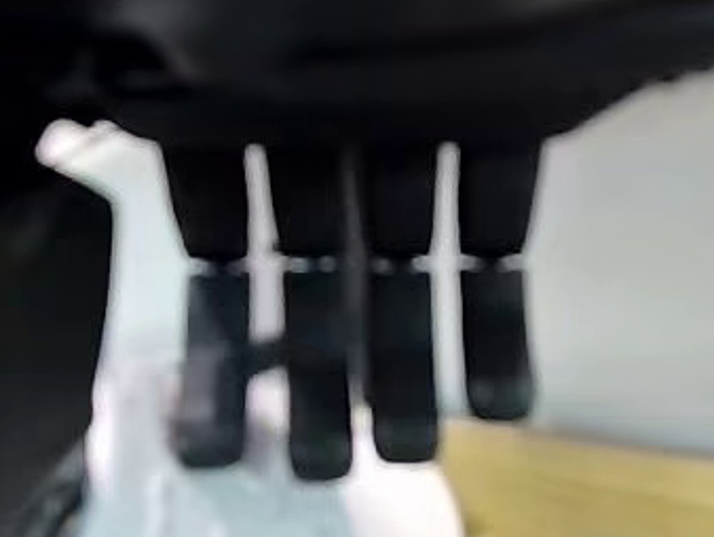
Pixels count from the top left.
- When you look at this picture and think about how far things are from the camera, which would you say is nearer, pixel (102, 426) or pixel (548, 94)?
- Pixel (548, 94).
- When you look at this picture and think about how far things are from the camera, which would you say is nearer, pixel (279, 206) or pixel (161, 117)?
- Pixel (161, 117).
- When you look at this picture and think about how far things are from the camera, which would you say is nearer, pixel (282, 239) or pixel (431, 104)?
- Pixel (431, 104).
